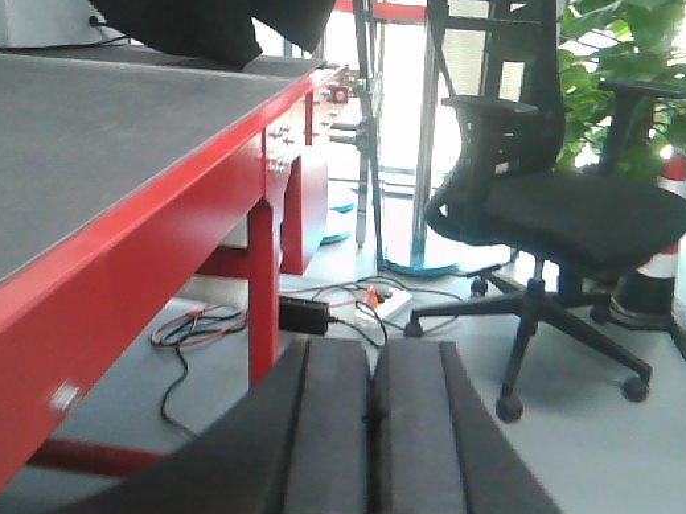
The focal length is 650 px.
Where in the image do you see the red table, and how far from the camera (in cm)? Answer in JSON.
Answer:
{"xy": [151, 238], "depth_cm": 56.1}

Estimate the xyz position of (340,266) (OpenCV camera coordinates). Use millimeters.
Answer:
(-9, 31, 2246)

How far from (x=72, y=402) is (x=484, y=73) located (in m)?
1.724

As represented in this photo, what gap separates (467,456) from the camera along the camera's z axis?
0.281 ft

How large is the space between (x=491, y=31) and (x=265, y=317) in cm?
129.8

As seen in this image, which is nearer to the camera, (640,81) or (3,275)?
(3,275)

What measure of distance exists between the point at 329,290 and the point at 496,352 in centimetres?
56.9

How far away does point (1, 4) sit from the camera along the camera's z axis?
3.999ft

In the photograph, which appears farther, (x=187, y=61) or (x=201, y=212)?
(x=187, y=61)

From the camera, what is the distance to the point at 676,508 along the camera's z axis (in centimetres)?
129.0

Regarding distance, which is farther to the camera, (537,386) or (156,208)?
(537,386)

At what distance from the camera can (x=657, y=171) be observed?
6.119 feet

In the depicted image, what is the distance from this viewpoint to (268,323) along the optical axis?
1019 millimetres

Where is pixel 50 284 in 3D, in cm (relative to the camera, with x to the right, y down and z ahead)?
(-18.9, 1.8, 43.0)

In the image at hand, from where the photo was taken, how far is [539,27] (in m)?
1.758

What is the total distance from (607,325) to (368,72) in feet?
3.579

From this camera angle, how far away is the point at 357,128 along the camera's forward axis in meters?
1.656

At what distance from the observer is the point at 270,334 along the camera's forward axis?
1031mm
